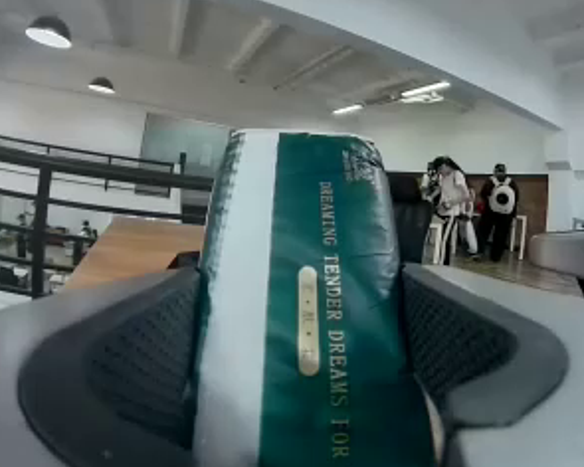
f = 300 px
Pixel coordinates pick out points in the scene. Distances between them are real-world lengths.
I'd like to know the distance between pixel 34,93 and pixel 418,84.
8.48 m
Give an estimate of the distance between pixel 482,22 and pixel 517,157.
2.93 m
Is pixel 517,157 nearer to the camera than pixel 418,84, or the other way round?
pixel 517,157
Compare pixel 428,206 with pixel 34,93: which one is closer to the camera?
pixel 428,206
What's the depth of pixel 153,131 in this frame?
6.28 m
